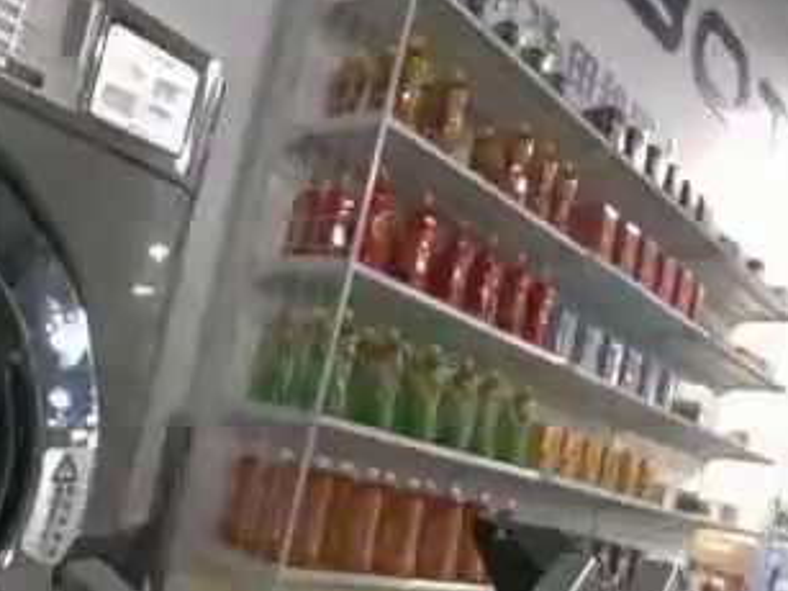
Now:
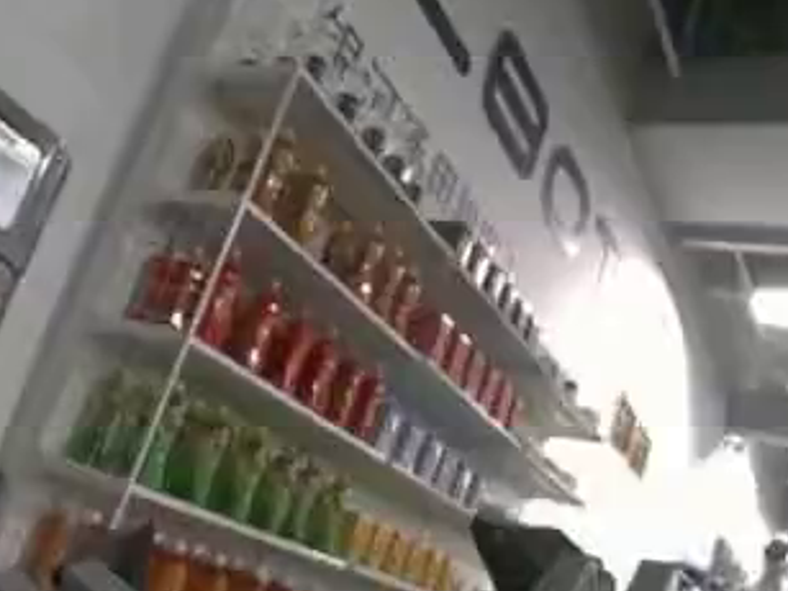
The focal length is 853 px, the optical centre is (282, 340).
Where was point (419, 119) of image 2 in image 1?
[547, 9]
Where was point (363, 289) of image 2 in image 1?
[518, 191]
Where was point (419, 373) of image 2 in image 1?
[589, 271]
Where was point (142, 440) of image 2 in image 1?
[320, 372]
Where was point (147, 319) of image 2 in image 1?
[307, 254]
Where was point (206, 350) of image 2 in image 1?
[370, 275]
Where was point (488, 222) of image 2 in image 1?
[639, 104]
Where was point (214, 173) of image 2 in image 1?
[349, 96]
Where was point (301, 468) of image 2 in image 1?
[481, 383]
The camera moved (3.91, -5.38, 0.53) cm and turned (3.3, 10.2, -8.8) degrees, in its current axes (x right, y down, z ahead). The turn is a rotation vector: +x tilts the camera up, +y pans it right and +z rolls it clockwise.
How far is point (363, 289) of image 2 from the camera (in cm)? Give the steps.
Same point in image 1: (518, 191)
Lens distortion: small
With the camera's turn undone = (518, 191) rotated by (-3.3, -10.2, 8.8) degrees = (375, 270)
Shift in y = 270 - 289 = -19 px
Pixels from centre = 270 - 340 = -70 px
Depth = (focal length * move down - pixels from centre * move ahead) / shift = (853 * (-5.38) - (-70) * 0.53) / (-19) = (-4589.14 - (-37.1)) / (-19) = -4552.04 / (-19) = 239.6 cm
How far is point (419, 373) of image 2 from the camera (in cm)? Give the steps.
Same point in image 1: (589, 271)
Lens distortion: small
With the camera's turn undone = (589, 271) rotated by (-3.3, -10.2, 8.8) degrees = (429, 356)
Shift in y = 356 - 373 = -17 px
Pixels from centre = 356 - 340 = 16 px
Depth = (focal length * move down - pixels from centre * move ahead) / shift = (853 * (-5.38) - 16 * 0.53) / (-17) = (-4589.14 - 8.48) / (-17) = -4597.62 / (-17) = 270.4 cm
